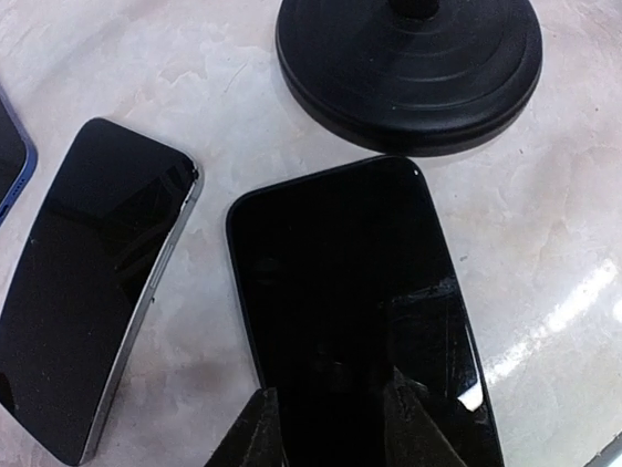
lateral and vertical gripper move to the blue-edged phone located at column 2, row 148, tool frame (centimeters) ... left 17.4, up 4.8
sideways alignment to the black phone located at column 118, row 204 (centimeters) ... left 8.2
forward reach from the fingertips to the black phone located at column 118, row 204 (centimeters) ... 6.2
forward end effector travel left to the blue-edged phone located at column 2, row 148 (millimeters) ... 94
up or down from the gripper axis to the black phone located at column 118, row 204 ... up
